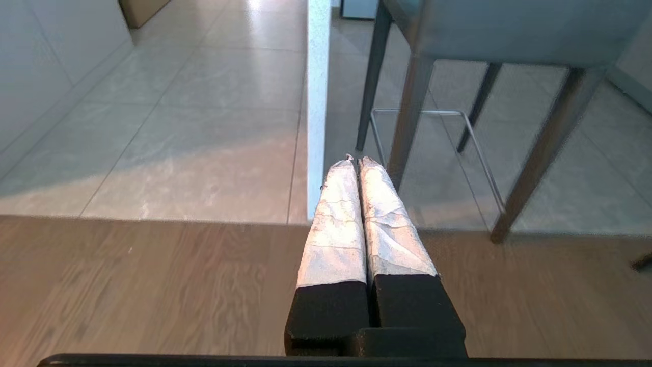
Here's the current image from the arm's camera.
Is pixel (x=142, y=311) at a shallower depth than pixel (x=220, y=70)?
Yep
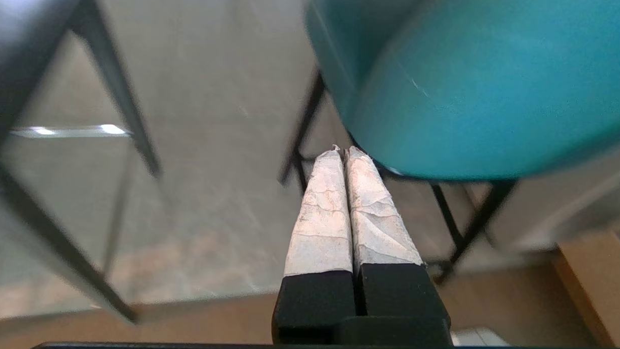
Is pixel (x=618, y=206) at a shallower depth than pixel (x=220, y=13)?
Yep
